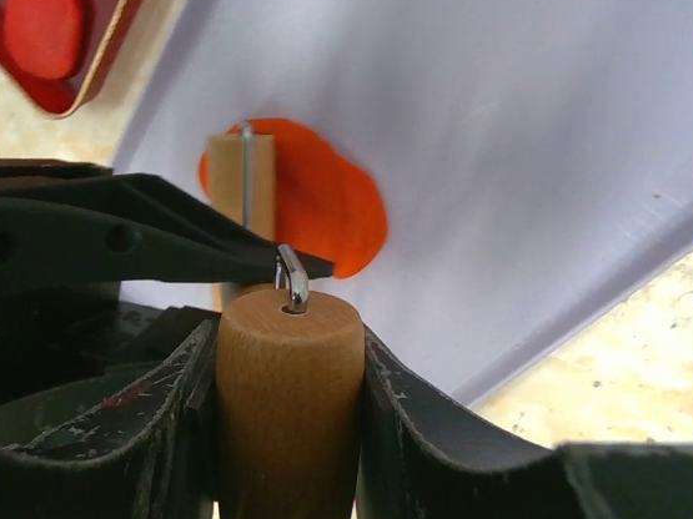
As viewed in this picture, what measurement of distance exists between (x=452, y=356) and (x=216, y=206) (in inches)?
5.02

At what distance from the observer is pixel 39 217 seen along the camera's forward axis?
117 millimetres

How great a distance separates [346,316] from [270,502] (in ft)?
0.122

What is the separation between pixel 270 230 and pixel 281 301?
11.1 centimetres

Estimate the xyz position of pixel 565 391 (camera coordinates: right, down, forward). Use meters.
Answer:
(0.094, 0.057, 0.240)

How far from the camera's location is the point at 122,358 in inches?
6.25

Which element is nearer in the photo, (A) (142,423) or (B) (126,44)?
(A) (142,423)

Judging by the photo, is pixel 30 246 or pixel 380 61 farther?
pixel 380 61

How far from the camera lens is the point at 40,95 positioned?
29.3 centimetres

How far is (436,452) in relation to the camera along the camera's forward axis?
63 mm

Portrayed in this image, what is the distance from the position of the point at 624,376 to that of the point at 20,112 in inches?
14.39

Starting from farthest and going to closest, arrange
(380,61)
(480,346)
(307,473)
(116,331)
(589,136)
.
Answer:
(480,346) > (380,61) > (589,136) > (116,331) > (307,473)

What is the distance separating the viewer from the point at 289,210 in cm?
25.9

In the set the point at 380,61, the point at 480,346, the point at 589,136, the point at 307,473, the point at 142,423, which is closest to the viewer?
the point at 142,423

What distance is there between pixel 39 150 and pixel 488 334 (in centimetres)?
29.4

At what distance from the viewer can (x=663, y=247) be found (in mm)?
206

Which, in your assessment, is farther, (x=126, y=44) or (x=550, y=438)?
(x=126, y=44)

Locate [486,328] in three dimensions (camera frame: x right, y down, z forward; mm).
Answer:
(61, 30, 243)

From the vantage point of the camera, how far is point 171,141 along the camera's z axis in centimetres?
28.4

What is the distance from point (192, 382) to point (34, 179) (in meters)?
0.083

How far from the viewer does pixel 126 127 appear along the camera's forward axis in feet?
0.965

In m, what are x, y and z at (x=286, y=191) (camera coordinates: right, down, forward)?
(-0.029, -0.033, 0.258)

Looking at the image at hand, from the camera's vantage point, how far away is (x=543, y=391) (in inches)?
9.62
